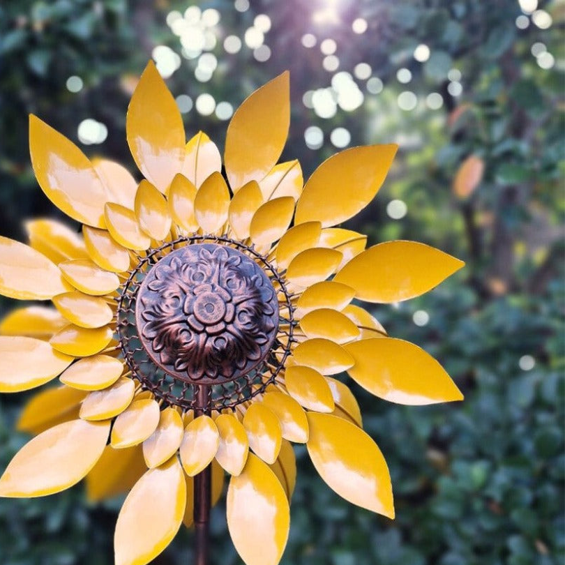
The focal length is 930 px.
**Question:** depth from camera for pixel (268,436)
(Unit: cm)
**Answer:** 91.5 cm

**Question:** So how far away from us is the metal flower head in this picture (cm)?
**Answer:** 90.0 cm

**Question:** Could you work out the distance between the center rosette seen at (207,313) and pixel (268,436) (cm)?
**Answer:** 13.5 cm

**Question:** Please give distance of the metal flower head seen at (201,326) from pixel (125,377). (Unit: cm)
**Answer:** 10.3 cm

